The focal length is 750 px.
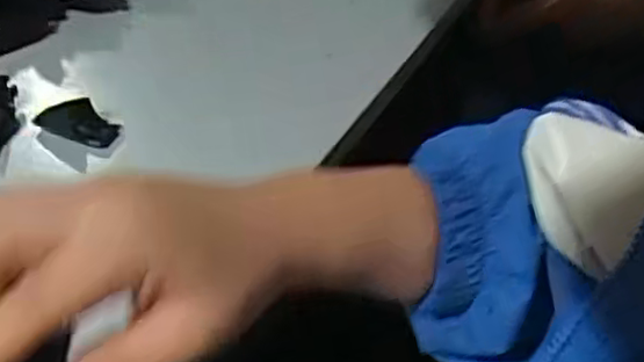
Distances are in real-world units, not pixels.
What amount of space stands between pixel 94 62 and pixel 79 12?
4.4cm

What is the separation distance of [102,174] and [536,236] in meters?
0.145

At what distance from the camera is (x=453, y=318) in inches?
11.26

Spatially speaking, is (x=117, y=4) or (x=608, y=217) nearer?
(x=608, y=217)

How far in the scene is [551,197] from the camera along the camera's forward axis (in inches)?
9.92

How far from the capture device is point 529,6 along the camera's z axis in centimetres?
54.4

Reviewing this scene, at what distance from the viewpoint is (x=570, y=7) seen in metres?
0.559

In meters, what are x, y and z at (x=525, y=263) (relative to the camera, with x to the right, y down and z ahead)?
(0.071, 0.029, 0.259)

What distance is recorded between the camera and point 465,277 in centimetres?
26.9

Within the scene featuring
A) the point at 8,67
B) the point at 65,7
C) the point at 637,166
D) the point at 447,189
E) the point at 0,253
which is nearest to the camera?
the point at 0,253

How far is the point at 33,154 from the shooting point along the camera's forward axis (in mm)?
359

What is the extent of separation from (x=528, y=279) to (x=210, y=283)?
0.379 ft

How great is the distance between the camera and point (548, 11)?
0.552 m

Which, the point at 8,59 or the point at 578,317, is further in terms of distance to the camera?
the point at 8,59

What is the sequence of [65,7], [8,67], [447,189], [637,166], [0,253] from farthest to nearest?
[65,7] → [8,67] → [447,189] → [637,166] → [0,253]

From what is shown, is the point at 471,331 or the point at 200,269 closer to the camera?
the point at 200,269

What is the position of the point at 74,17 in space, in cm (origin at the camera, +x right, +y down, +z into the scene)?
(-14.9, -9.8, 45.7)

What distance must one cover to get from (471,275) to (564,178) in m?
0.048

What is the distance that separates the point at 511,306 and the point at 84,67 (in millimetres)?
291

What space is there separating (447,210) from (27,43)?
0.289 m

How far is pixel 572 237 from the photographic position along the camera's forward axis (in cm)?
25.0

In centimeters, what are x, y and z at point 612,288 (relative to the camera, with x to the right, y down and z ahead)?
(9.0, 3.3, 22.8)

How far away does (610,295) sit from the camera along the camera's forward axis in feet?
0.747
